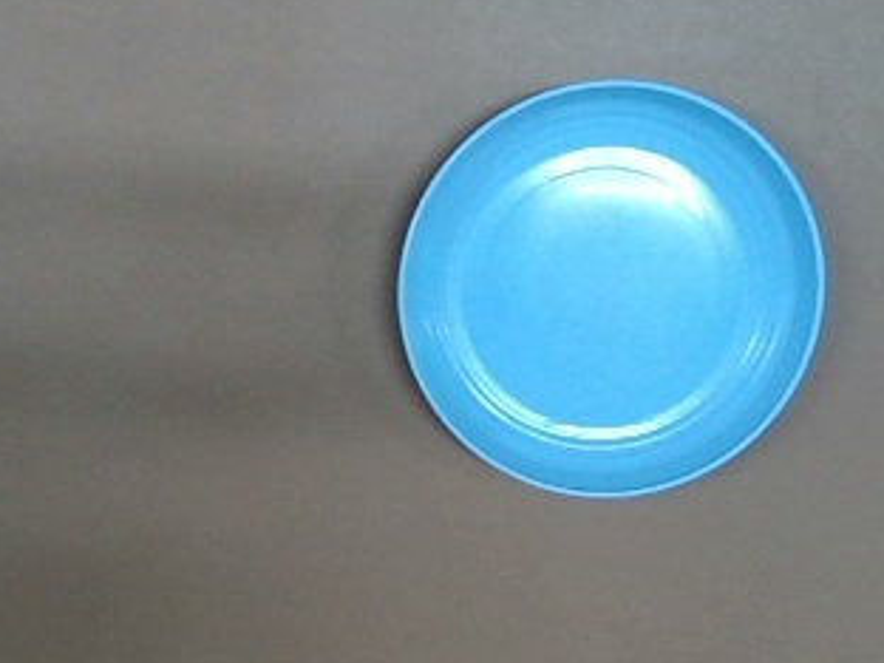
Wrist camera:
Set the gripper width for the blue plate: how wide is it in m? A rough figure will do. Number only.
0.19
